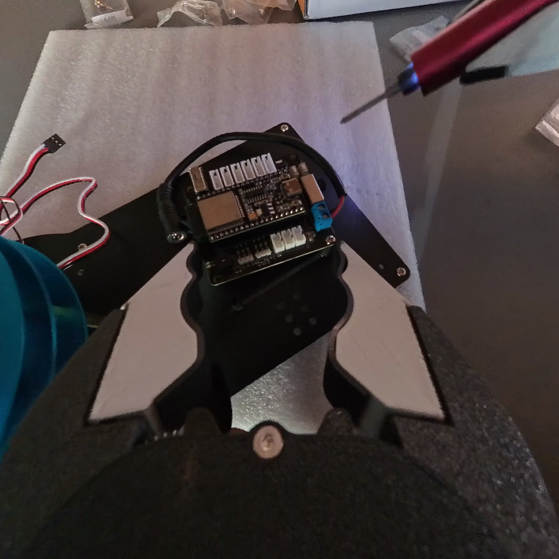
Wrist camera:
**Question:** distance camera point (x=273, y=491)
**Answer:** 4.7 centimeters from the camera.

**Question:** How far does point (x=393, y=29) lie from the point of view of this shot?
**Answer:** 22.5 centimeters, roughly.

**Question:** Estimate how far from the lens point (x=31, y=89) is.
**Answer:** Close to 20.2 centimeters.

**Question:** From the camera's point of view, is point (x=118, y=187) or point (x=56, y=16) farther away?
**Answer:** That's point (x=56, y=16).

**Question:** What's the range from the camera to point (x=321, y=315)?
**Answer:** Estimated at 14.7 centimeters.

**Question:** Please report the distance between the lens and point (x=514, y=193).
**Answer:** 18.1 centimeters from the camera.

